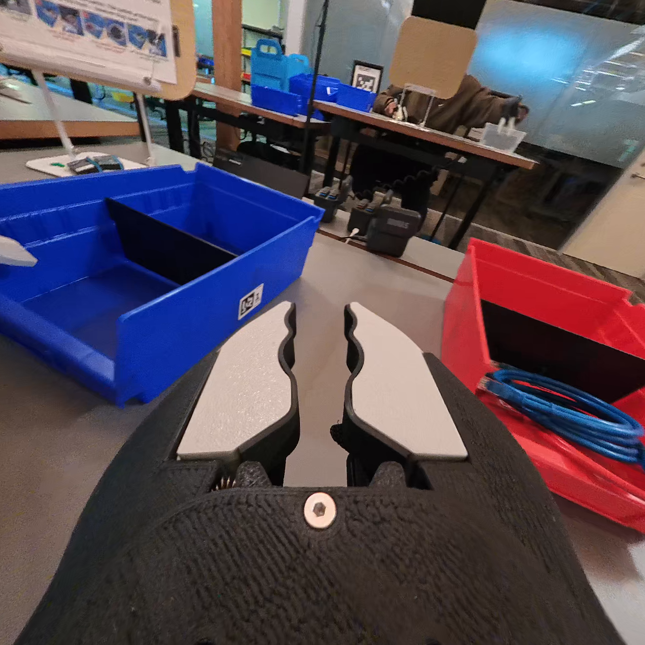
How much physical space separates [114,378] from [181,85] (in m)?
0.573

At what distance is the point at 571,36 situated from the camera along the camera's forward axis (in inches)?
95.79

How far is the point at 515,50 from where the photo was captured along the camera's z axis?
2.588 m

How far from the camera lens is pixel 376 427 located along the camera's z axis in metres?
0.069

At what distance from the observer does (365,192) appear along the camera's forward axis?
6.737 ft

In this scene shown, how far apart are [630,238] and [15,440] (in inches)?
187.75

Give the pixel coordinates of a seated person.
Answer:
[454, 101]

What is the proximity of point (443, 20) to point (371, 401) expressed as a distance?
5.775 ft

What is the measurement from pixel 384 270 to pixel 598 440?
1.141 ft

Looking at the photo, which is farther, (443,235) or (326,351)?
(443,235)

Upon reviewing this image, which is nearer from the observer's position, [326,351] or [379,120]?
[326,351]

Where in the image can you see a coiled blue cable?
(565, 412)

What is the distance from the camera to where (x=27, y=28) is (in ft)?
1.328

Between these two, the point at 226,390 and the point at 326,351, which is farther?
the point at 326,351

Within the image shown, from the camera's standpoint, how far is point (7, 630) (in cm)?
12.8

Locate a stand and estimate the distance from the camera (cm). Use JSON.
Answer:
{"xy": [87, 42], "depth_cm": 42.8}

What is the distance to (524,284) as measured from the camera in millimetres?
398

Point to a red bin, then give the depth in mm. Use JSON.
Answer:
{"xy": [523, 279], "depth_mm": 396}

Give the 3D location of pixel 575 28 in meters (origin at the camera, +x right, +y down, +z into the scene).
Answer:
(2.249, -2.610, 2.401)

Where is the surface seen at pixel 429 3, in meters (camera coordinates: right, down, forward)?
(0.443, -1.319, 1.120)

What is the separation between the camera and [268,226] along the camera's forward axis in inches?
15.80
